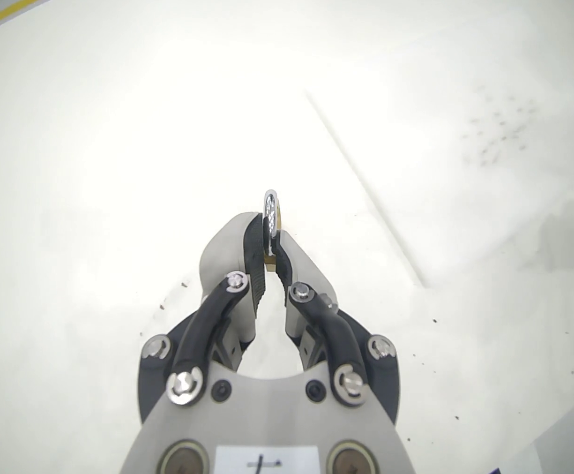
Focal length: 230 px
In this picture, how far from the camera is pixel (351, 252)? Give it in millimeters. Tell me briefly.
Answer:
184 mm from the camera.
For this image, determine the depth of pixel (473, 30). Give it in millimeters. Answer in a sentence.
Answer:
The depth is 218 mm.
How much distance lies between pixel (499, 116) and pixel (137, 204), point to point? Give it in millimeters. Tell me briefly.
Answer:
Around 340 mm, point to point.
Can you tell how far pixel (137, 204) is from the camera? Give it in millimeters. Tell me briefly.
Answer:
Roughly 172 mm from the viewpoint.
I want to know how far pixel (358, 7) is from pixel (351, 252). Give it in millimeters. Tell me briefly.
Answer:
Approximately 242 mm.
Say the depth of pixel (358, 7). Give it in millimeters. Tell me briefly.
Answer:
Somewhere near 209 mm.
